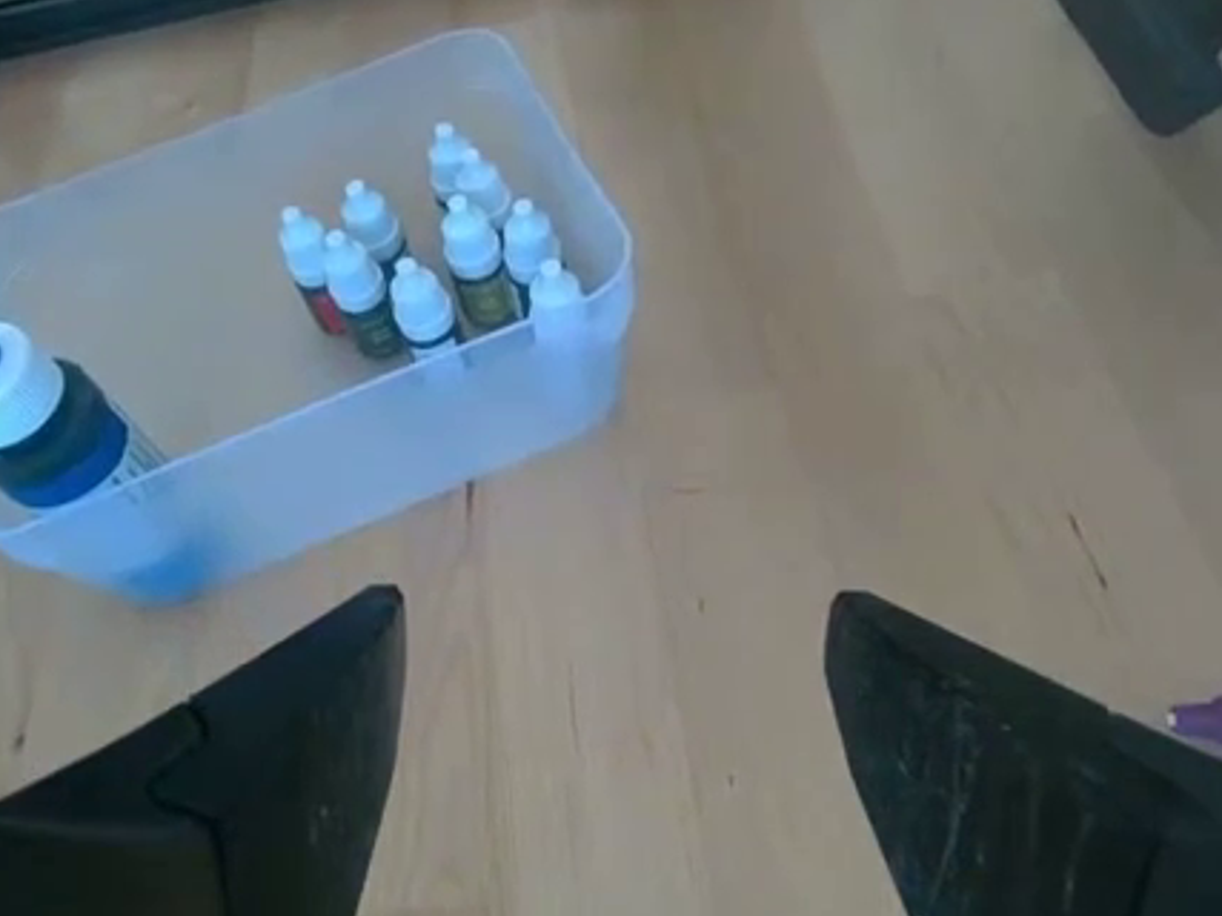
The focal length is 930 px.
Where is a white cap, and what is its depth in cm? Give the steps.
Pixel: (353, 276)
Edges: (325, 244), (373, 304)
Size in pixels = √((373 − 325)² + (304 − 244)²) = 77 px
Actual size ≈ 2.4 cm
Distance from the camera = focal length × actual size / size in pixels = 930 × 2.4 / 77 = 29.0 cm
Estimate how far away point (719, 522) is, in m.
0.266
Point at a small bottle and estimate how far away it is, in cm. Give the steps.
Pixel: (301, 233)
Edges: (295, 208), (321, 331)
Size in pixels = √((321 − 295)² + (331 − 208)²) = 126 px
Actual size ≈ 4.3 cm
Distance from the camera = focal length × actual size / size in pixels = 930 × 4.3 / 126 = 31.7 cm
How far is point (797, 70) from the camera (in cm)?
35.7
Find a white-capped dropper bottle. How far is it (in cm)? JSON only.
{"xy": [530, 244], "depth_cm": 27.9}
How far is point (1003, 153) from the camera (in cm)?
31.8
